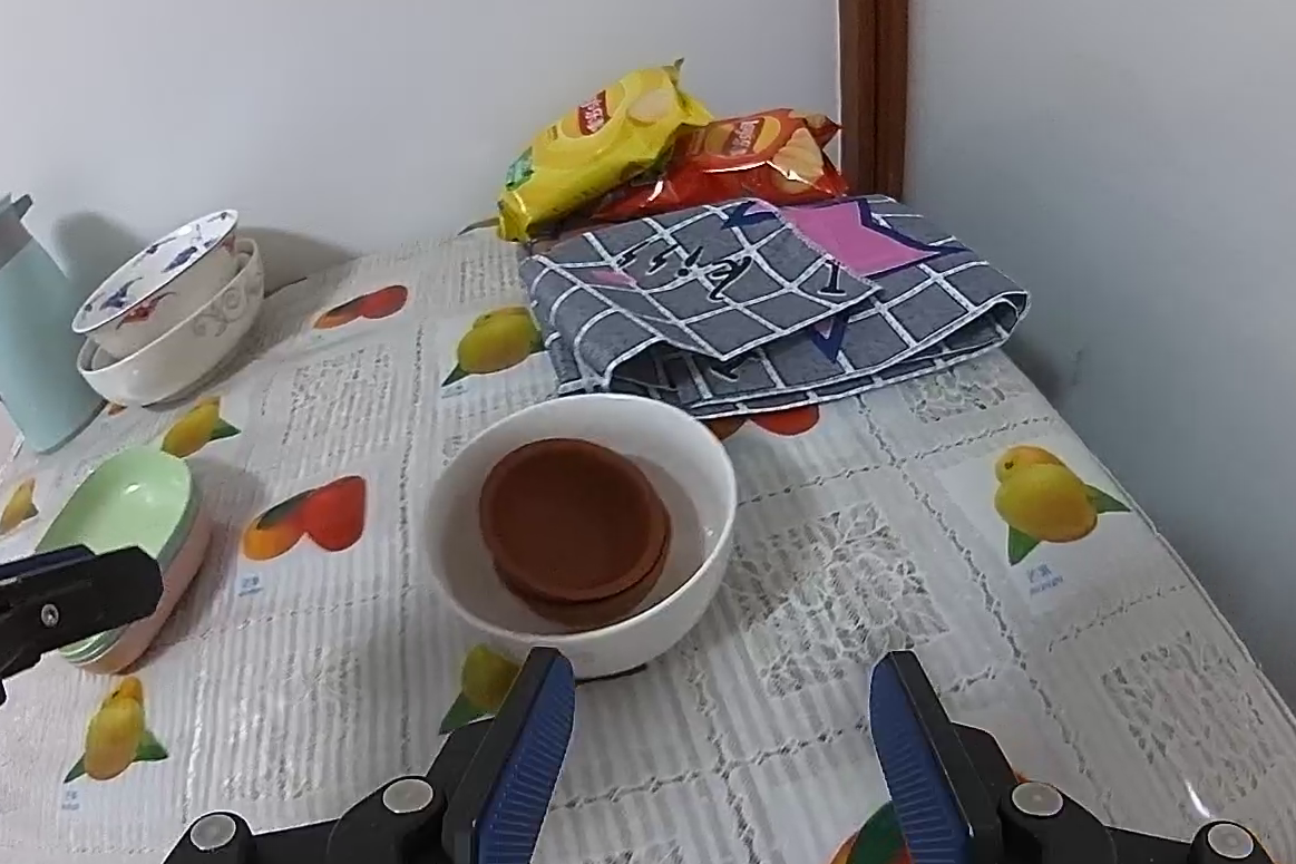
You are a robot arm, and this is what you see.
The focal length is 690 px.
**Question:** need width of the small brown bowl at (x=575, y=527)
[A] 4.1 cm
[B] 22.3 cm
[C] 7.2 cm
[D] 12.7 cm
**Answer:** [C] 7.2 cm

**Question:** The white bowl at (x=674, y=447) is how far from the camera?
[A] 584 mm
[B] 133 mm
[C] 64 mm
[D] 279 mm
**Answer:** [D] 279 mm

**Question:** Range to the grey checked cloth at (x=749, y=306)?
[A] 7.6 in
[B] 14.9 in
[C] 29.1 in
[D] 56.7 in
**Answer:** [B] 14.9 in

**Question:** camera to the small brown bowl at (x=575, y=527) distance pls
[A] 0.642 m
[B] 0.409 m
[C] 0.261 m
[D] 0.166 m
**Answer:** [C] 0.261 m

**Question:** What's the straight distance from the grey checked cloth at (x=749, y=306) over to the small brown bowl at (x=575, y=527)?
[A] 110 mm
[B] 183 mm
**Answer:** [B] 183 mm

